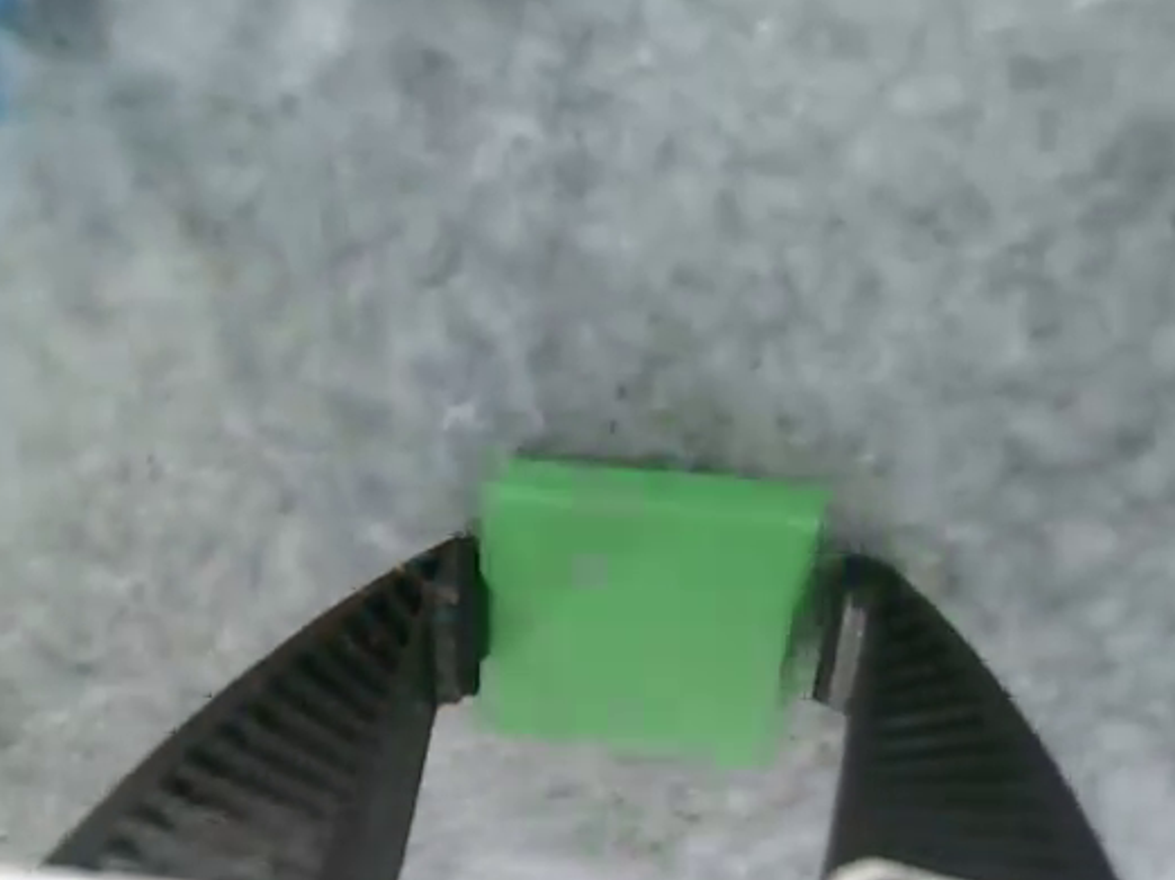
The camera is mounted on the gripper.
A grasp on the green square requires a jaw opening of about 4.0 cm.
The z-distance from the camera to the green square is 12.5 cm.
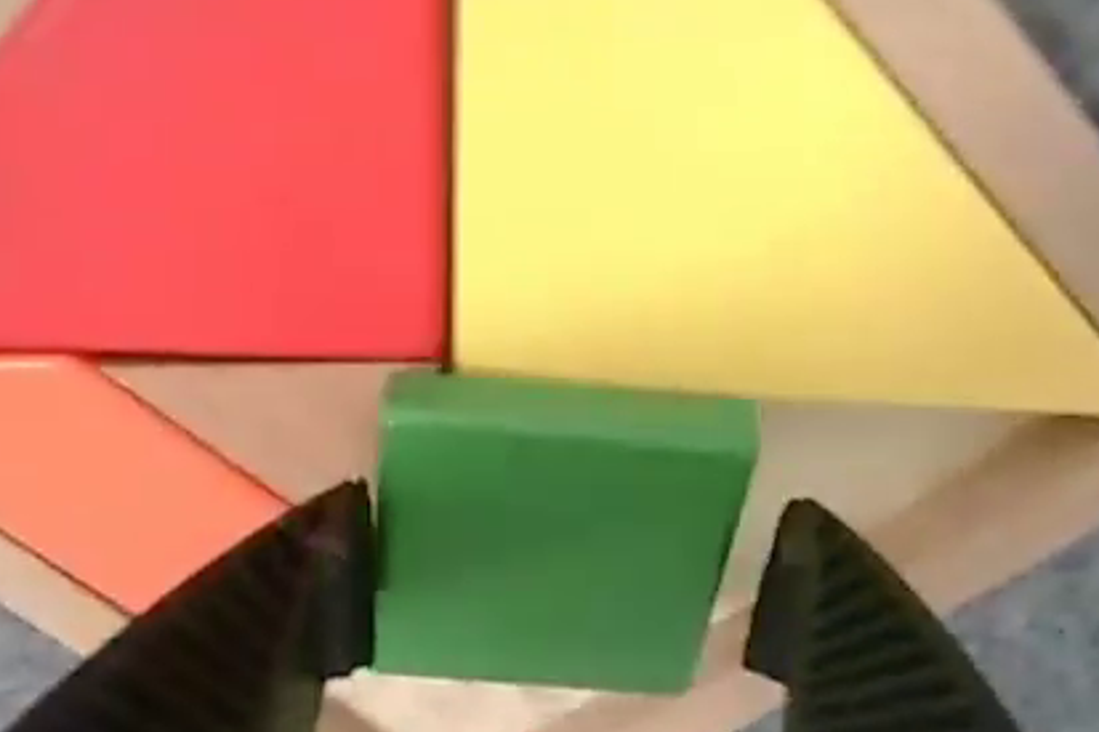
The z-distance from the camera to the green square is 12.6 cm.
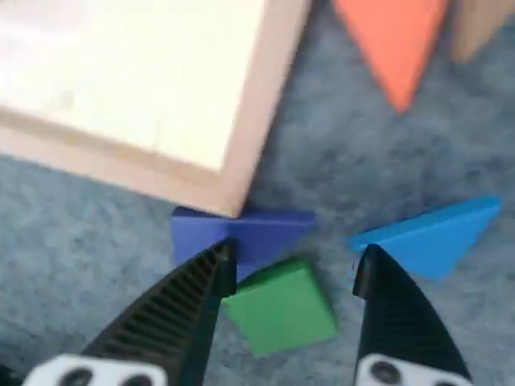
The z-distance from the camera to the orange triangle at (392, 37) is 9.1 cm.
